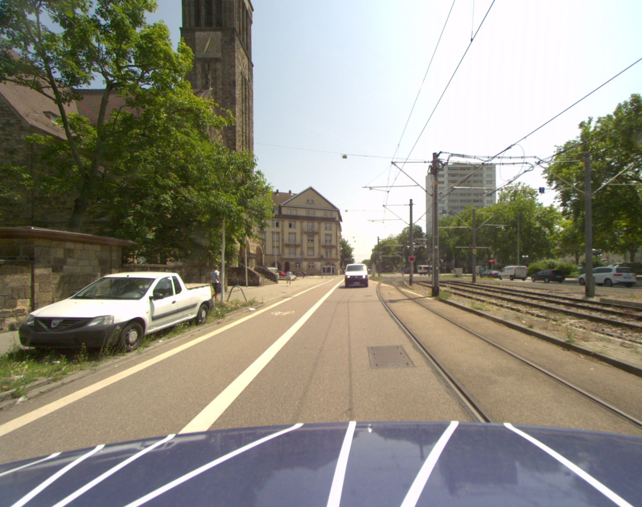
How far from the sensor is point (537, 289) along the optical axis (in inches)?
775

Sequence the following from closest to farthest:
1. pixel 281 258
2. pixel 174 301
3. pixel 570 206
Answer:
pixel 174 301 < pixel 570 206 < pixel 281 258

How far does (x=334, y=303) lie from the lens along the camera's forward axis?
14.4 m

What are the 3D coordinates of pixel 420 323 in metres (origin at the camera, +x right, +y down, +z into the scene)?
(2.92, 2.02, 8.38)

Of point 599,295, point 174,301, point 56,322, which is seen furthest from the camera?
point 599,295

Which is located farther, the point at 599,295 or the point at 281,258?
the point at 281,258

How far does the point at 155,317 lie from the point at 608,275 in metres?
30.8

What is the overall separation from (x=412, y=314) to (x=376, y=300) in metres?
4.64

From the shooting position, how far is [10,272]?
27.4 ft

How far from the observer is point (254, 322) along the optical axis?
10130mm

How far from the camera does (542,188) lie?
1487cm

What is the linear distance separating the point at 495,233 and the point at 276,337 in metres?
74.6

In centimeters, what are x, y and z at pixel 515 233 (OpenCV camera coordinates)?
(4455, -451, 6453)

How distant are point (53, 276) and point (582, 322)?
16164 millimetres

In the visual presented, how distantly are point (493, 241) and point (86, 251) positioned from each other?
81.7 meters

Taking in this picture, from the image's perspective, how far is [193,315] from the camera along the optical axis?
28.3ft

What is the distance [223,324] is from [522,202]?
72.7 metres

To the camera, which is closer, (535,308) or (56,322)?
(56,322)

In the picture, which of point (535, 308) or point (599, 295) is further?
point (599, 295)

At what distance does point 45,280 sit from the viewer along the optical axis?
9131 millimetres

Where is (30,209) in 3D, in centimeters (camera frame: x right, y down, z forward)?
(-1857, -275, 2197)

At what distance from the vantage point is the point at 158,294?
7.77 meters

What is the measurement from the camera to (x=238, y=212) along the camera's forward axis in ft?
37.3
